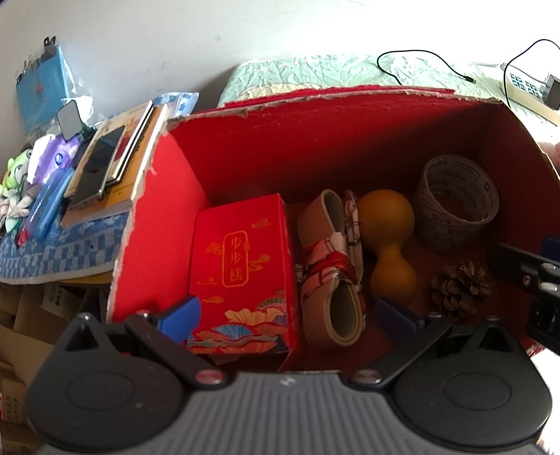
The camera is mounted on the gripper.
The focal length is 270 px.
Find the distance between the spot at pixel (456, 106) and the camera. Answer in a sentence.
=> In camera coordinates, the spot at pixel (456, 106) has a depth of 171 mm.
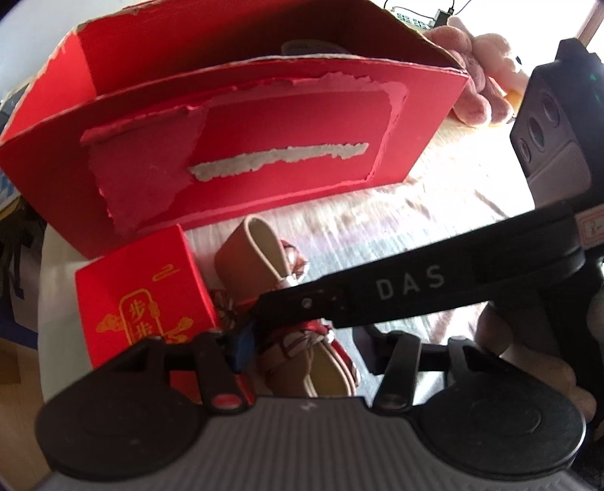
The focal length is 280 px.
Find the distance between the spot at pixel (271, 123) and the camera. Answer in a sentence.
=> In camera coordinates, the spot at pixel (271, 123) has a depth of 137 mm.
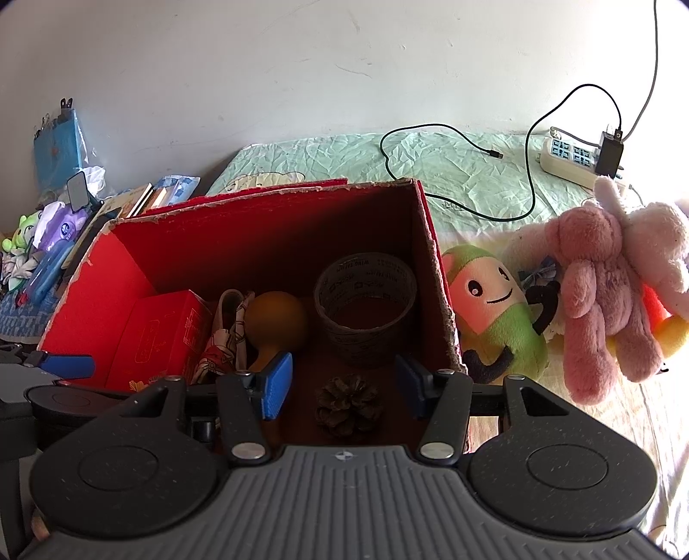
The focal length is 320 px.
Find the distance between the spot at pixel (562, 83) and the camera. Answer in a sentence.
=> In camera coordinates, the spot at pixel (562, 83) has a depth of 437 mm.
